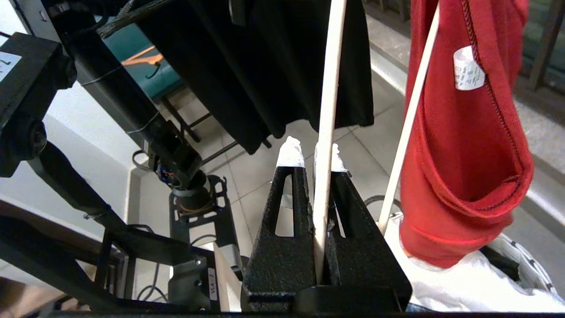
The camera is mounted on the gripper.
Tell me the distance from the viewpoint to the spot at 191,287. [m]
Looks like 0.335 m.
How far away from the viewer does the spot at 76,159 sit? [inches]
Approximately 59.6 in.
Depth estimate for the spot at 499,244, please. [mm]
It's 542 mm away.
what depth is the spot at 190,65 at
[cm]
That's 58.7 cm.
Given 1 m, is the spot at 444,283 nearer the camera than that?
yep
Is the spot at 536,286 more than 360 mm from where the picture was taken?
yep
